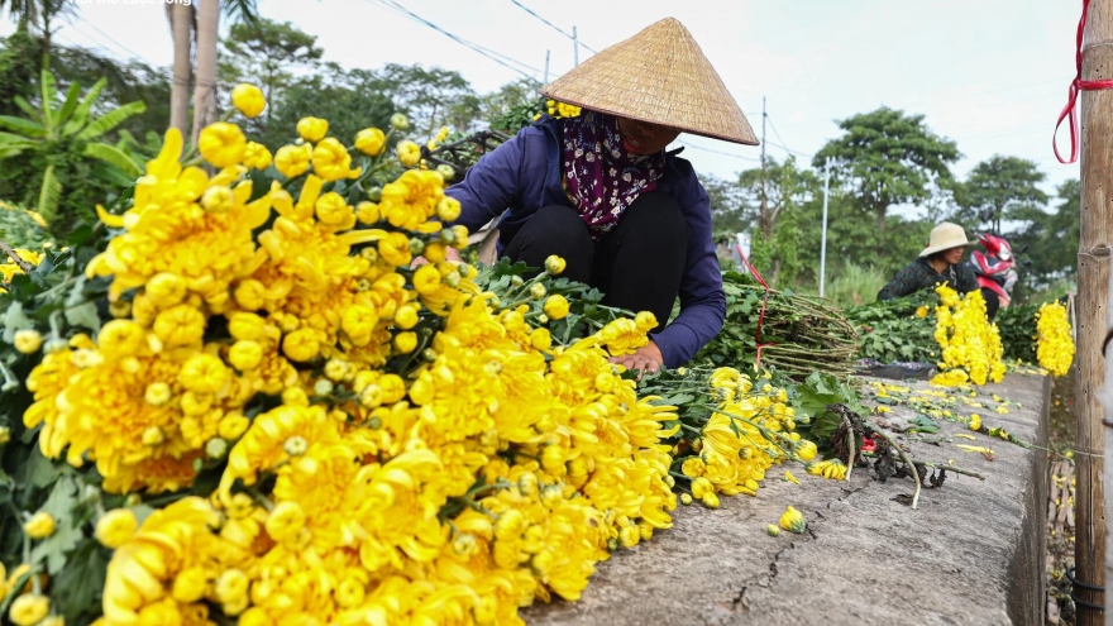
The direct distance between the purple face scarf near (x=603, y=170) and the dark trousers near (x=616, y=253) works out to 0.18 m.
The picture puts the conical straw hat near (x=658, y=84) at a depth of 1.70 m.
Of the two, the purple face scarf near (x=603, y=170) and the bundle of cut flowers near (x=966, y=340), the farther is the bundle of cut flowers.
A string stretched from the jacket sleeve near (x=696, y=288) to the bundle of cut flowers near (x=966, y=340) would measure 2.61 m.
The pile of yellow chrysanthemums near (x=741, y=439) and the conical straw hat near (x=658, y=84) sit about 0.71 m from each other.
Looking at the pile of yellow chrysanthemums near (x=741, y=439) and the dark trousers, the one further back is the dark trousers.
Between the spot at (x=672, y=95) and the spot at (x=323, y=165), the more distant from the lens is the spot at (x=672, y=95).
